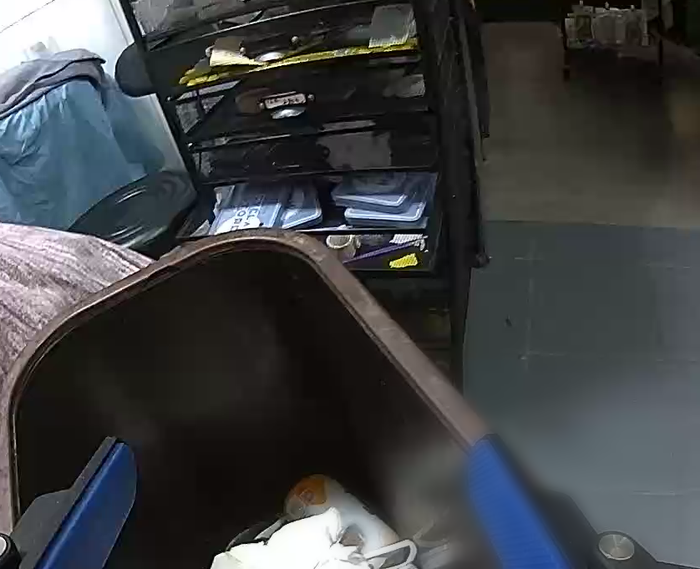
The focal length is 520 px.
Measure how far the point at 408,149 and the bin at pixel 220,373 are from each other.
0.370 meters
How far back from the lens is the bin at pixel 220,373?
0.343 meters
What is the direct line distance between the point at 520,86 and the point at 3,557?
2.462 meters
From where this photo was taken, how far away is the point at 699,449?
0.753 meters
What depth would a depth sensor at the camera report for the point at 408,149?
0.594 meters
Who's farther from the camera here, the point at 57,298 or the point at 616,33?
the point at 616,33
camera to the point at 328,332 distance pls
0.296 meters
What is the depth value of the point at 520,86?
2.162 meters
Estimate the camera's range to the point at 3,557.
0.060 meters
